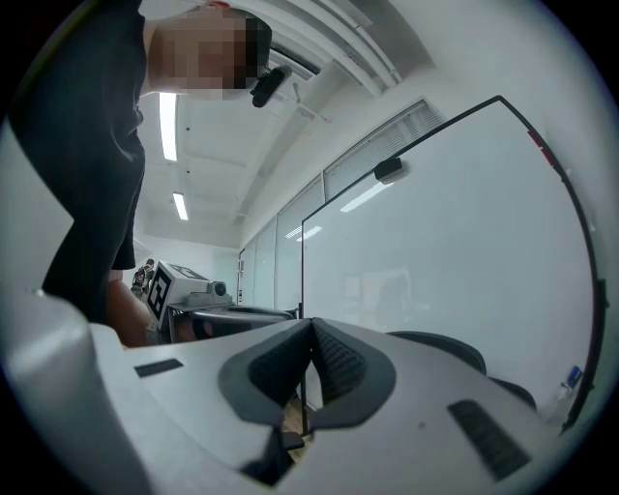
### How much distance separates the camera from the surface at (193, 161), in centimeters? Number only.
229

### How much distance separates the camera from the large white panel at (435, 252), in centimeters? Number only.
35

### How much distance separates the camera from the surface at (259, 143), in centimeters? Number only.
212

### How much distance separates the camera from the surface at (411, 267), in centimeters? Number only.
41

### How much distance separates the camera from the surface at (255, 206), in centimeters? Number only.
342

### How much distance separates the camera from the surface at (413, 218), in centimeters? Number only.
42

